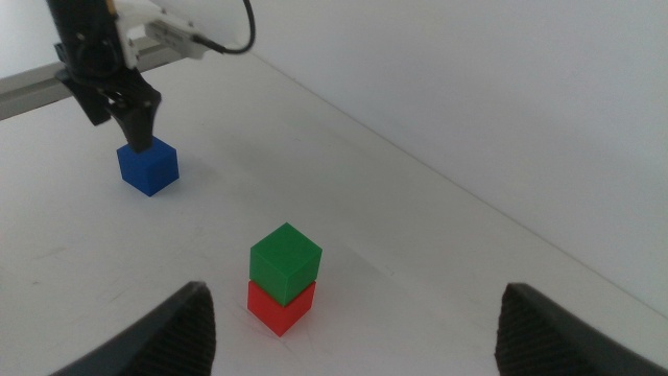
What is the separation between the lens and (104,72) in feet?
1.482

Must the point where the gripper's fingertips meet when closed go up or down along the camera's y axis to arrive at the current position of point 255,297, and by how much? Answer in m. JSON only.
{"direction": "down", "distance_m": 0.079}

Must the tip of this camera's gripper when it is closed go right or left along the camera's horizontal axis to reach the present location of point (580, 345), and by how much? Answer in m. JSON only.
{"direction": "right", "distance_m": 0.039}

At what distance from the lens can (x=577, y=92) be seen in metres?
0.561

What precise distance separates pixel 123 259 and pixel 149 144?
0.135 metres

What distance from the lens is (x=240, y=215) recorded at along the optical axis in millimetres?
616

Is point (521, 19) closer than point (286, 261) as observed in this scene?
No

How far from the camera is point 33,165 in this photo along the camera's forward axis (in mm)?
619

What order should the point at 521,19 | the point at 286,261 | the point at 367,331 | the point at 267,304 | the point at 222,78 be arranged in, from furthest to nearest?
1. the point at 222,78
2. the point at 521,19
3. the point at 367,331
4. the point at 267,304
5. the point at 286,261

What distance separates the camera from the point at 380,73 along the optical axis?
74.2 cm

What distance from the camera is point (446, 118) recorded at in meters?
0.699

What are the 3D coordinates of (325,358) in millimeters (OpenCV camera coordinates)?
(-2, 175, 491)

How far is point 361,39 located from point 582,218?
0.409 m

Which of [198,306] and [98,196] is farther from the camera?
[98,196]

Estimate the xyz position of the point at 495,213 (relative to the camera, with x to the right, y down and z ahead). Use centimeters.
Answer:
(25.3, 3.5, 71.2)

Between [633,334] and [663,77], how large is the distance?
0.309 m

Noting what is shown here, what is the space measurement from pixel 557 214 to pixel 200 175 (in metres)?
0.495

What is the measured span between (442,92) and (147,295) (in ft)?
1.554

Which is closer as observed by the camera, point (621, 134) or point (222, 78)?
point (621, 134)

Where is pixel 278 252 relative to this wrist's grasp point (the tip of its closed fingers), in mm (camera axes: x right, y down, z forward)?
(-54, 26, 327)

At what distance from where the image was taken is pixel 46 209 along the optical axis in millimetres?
570

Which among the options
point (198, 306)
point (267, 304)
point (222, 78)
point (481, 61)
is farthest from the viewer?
point (222, 78)

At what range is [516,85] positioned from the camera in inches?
23.92

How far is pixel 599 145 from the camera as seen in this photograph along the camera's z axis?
0.572 metres

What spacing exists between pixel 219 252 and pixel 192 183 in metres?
0.125

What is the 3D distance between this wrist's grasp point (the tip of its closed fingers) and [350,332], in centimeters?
41.9

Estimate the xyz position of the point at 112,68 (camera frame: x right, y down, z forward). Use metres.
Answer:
(-0.205, -0.116, 0.452)
